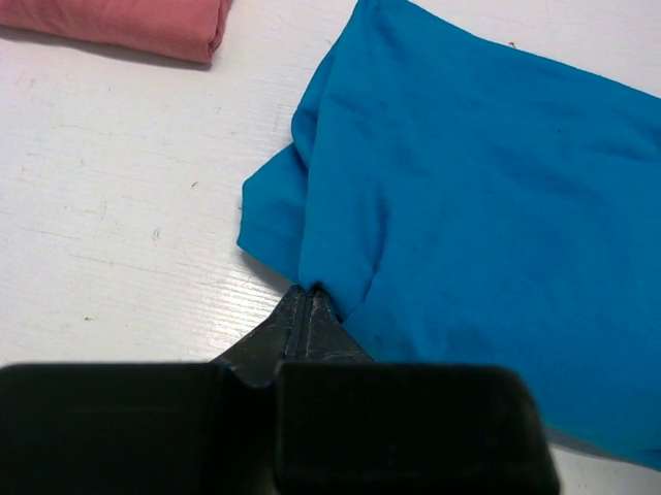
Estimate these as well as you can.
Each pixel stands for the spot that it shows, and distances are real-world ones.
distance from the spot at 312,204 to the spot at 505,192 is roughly 10 cm
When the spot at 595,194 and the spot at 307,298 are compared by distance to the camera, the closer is the spot at 307,298.
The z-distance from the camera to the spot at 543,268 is 19 cm.
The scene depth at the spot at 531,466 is 3 cm.
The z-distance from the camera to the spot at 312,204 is 18 cm.
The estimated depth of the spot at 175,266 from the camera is 20 cm.
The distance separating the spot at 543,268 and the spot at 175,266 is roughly 18 cm.
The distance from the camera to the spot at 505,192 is 20 cm.
